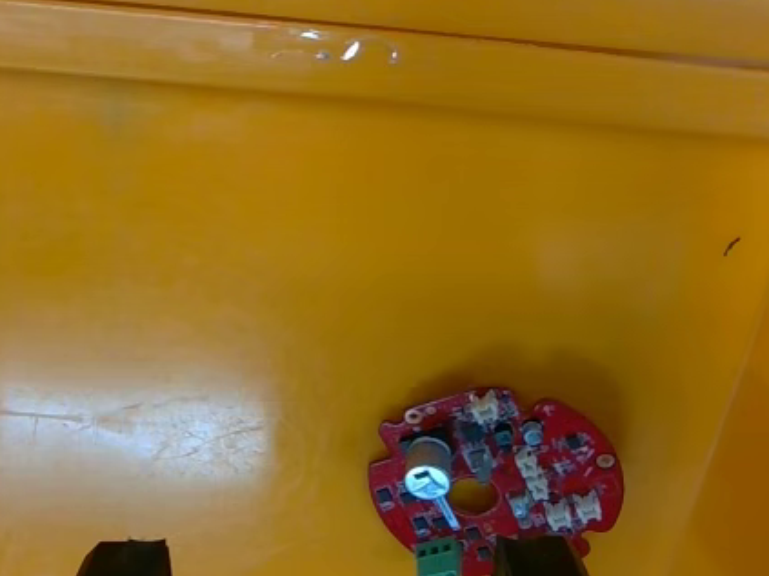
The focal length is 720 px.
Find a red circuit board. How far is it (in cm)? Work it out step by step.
Location: (573, 478)
Endpoints: (376, 509), (615, 450)
Span in pixels = sqrt((615 - 376)^2 + (509 - 450)^2) = 246 px
Actual span ≈ 9.0 cm
Distance = focal length * actual span / span in pixels = 720 * 9.0 / 246 = 26.3 cm
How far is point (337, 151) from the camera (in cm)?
22.6
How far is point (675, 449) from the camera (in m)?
0.269
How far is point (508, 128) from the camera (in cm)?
22.4
